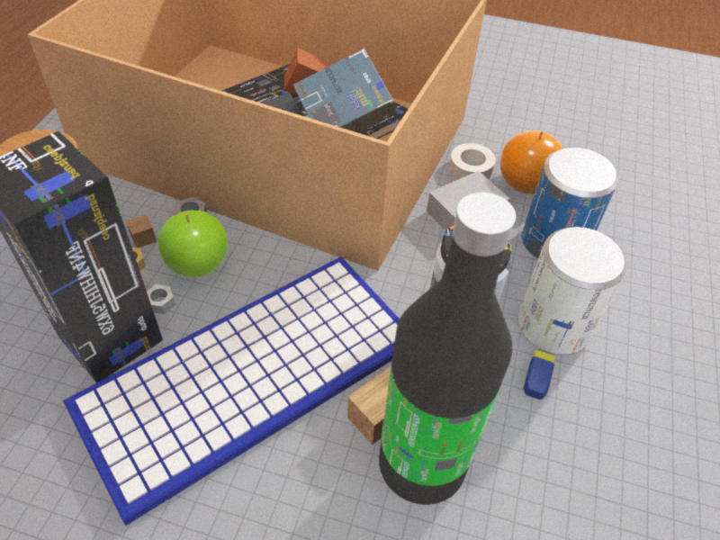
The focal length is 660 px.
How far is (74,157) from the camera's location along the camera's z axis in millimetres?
489

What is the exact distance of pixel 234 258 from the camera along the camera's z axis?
70.9 cm

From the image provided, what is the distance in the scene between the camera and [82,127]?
0.744 m

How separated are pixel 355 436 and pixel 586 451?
204 mm

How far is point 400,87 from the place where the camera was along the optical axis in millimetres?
890

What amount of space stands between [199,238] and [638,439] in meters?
0.451

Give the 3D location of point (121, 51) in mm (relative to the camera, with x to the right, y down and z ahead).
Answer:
(-292, -267, 802)

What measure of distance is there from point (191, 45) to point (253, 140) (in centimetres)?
37.3

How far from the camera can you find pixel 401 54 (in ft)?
2.796

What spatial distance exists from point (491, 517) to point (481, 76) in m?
0.641

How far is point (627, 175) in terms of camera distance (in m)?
0.823

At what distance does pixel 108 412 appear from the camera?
1.873 ft

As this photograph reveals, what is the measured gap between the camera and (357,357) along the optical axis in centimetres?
61.3

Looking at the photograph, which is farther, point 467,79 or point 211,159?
point 467,79

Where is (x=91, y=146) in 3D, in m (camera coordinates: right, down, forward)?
(-0.312, -0.144, 0.762)

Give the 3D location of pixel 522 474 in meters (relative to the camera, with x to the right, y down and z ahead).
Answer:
(0.139, 0.176, 0.563)

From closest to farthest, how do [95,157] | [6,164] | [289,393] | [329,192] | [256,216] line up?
1. [6,164]
2. [289,393]
3. [329,192]
4. [256,216]
5. [95,157]

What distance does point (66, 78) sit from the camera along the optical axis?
0.695 m

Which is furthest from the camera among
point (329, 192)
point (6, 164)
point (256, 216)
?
point (256, 216)

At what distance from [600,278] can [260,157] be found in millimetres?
341

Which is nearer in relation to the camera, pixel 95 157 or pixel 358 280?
pixel 358 280

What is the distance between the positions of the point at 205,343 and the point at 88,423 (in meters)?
0.121
